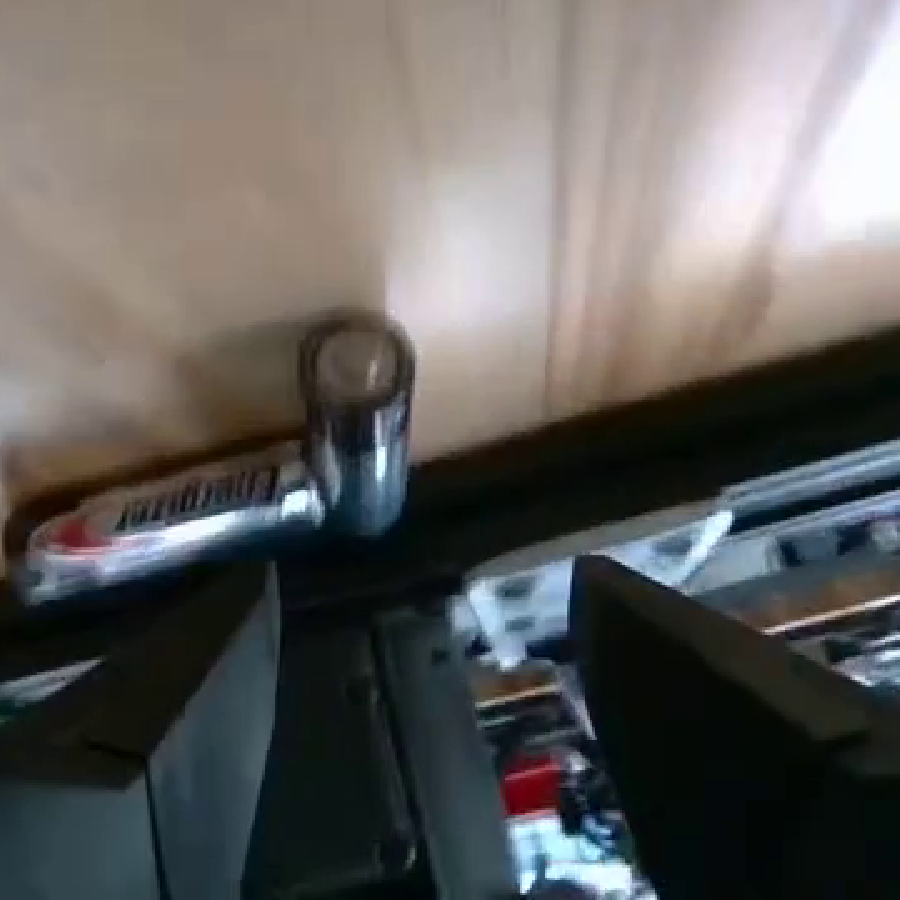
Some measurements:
> does the gripper's pointing line pass within 0.02 meters of the silver-and-black battery at pixel (358, 361)
Yes or no?
No
